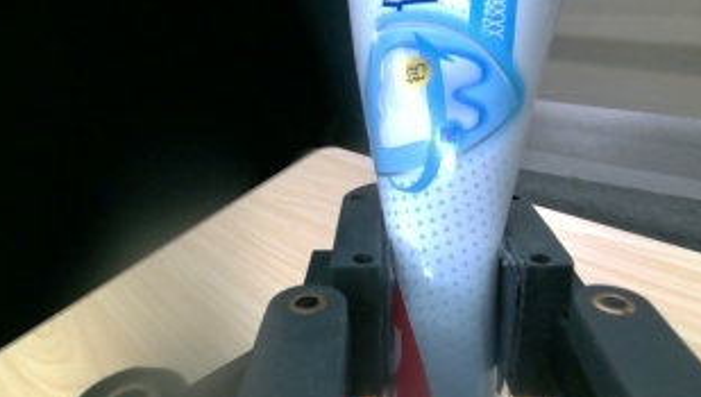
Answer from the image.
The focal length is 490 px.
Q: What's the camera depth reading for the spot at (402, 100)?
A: roughly 7.7 cm
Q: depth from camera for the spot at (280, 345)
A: roughly 6.2 cm
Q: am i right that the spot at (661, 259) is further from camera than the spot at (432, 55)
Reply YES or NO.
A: YES
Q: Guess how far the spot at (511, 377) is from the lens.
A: roughly 8.2 cm
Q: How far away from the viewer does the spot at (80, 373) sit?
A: roughly 39.8 cm
